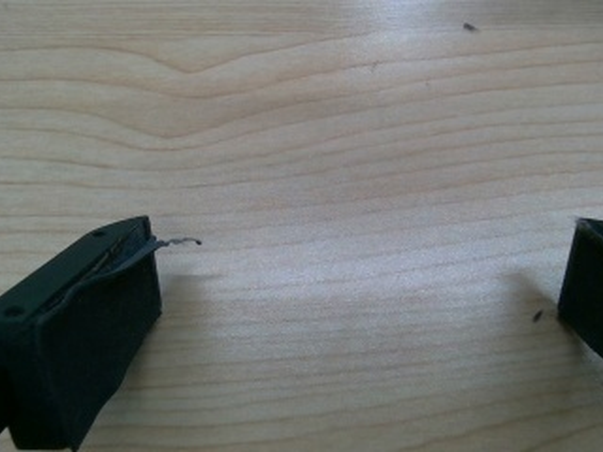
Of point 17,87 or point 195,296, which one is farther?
point 17,87

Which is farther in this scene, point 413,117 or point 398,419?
point 413,117

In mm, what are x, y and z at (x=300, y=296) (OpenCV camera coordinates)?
(0, 18, 103)

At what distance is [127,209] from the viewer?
0.377 ft

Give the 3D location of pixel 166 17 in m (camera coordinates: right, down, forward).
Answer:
(-0.047, -0.073, 0.145)

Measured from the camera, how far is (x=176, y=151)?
12.2 centimetres

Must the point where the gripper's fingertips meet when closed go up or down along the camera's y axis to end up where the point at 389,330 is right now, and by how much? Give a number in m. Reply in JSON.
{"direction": "down", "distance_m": 0.023}

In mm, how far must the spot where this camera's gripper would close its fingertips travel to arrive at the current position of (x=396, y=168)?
23

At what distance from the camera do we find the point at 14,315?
5.8 centimetres

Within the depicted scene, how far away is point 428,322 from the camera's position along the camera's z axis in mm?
98

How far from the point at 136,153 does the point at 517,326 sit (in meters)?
0.11

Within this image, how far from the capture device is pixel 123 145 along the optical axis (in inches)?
4.87

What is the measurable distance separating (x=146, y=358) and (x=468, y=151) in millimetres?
102

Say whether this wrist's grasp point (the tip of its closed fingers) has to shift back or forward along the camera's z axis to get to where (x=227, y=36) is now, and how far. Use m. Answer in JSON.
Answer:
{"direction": "forward", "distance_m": 0.028}

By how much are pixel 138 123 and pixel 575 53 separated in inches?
5.59

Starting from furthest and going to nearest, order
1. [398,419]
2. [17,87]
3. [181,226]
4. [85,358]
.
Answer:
1. [17,87]
2. [181,226]
3. [398,419]
4. [85,358]

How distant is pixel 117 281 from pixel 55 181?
0.214 ft

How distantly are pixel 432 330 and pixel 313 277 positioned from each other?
3.2 cm

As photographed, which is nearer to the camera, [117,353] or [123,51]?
[117,353]

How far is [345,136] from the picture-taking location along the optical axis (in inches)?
4.76

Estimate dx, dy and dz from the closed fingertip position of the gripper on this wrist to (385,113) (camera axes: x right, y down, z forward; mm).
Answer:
(11, -36, 13)

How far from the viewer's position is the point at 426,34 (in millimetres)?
136

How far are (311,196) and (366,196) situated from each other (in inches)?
0.59

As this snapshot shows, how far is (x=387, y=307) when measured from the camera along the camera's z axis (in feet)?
0.33

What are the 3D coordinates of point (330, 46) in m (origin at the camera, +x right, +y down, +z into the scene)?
(0.010, -0.060, 0.136)

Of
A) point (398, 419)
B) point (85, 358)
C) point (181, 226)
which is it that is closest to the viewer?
point (85, 358)

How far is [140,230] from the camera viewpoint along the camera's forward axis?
0.08 meters
